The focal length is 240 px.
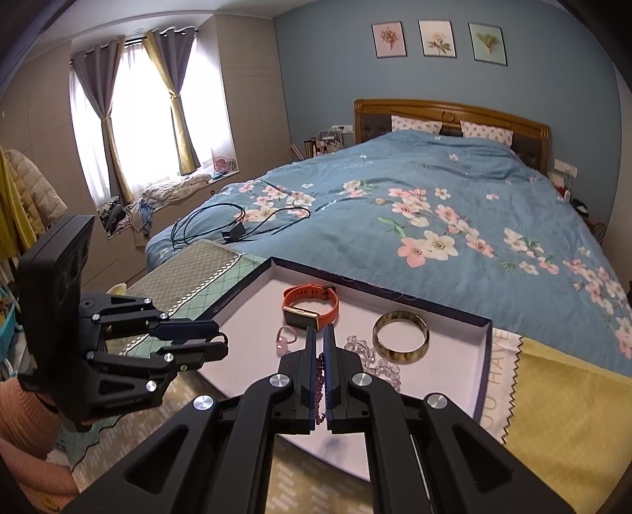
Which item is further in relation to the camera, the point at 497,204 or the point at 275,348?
the point at 497,204

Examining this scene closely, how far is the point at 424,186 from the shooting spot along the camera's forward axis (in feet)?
2.44

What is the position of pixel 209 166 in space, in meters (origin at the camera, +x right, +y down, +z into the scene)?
(-1.188, -1.187, 2.304)

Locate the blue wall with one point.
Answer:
(316, 59)

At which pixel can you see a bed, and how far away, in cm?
[454, 206], 67.0 cm

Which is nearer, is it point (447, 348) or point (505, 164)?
point (447, 348)

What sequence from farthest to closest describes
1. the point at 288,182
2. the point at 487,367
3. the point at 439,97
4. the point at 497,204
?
the point at 439,97, the point at 288,182, the point at 497,204, the point at 487,367

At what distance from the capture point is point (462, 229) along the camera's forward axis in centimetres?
55.9

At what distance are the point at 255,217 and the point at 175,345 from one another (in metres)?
0.70

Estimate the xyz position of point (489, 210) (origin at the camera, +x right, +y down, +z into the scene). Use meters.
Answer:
(0.608, -0.223, 0.675)

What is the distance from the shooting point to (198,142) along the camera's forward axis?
2072mm

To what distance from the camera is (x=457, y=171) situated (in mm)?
1008

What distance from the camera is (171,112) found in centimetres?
169.3

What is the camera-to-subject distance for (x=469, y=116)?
134.7 cm

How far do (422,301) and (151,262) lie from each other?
0.98 meters

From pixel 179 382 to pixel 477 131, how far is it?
2084 millimetres

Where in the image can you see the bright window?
(150, 118)

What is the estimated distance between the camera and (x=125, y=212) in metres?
1.53

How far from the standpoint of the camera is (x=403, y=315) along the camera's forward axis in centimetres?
26.0

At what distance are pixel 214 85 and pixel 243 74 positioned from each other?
323mm
